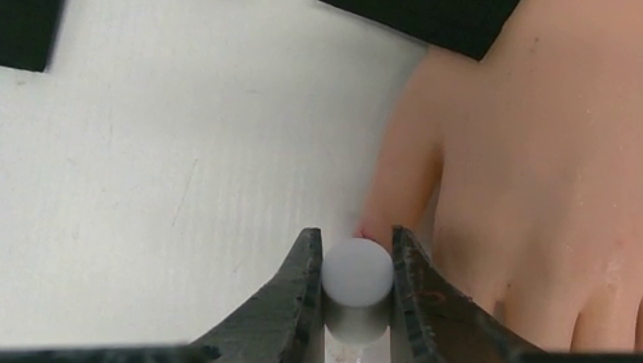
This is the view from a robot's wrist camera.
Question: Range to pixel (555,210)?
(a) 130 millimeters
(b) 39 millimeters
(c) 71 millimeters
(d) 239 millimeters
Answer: a

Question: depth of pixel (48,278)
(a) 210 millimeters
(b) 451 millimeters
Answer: a

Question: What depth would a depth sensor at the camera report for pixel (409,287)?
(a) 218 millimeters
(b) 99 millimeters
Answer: b

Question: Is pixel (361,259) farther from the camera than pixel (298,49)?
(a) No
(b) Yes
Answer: a

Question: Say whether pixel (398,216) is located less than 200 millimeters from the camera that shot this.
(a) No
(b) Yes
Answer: b

